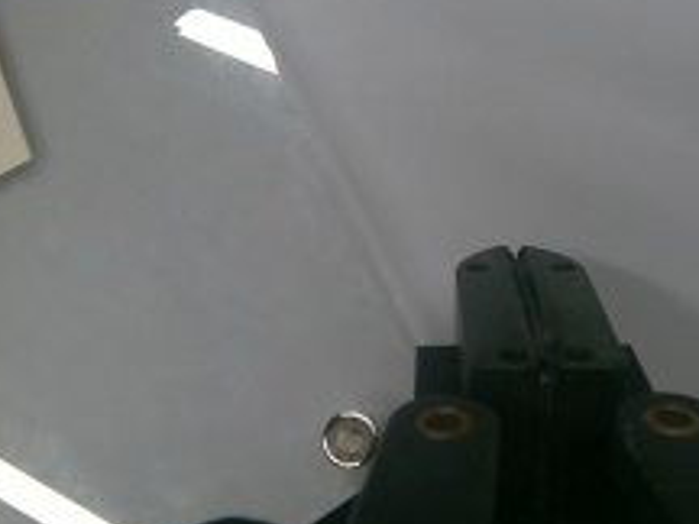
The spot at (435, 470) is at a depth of 67 mm.
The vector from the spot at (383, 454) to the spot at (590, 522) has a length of 27 mm.
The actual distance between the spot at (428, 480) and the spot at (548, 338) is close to 26 mm.
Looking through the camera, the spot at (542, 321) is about 86 mm away.
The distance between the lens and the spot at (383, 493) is 65 mm.
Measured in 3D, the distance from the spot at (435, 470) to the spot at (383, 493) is 6 mm.
